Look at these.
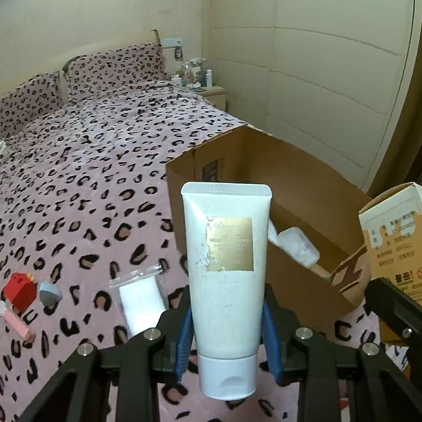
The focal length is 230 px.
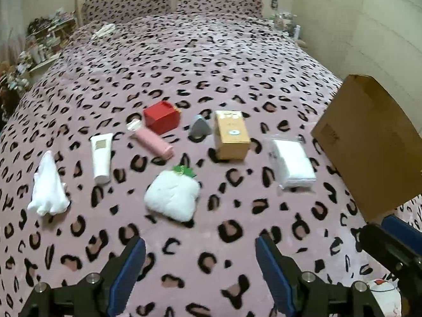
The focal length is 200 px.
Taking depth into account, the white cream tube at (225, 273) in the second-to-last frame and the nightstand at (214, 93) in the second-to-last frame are 177.8 cm apart.
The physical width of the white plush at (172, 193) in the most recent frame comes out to 6.9 cm.
